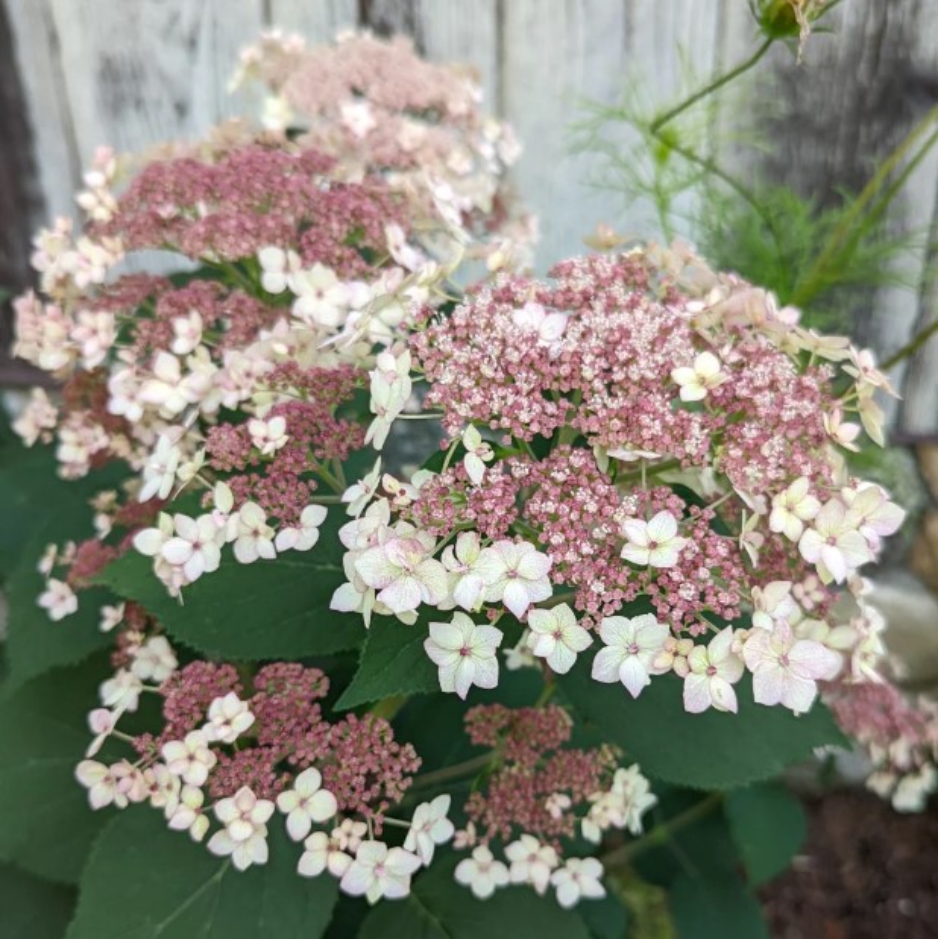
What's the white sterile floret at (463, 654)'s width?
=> 0.8 inches
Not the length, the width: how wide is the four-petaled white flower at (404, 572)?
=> 0.9 inches
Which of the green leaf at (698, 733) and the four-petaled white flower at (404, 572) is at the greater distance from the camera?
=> The green leaf
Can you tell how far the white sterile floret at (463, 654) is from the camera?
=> 14.7 inches
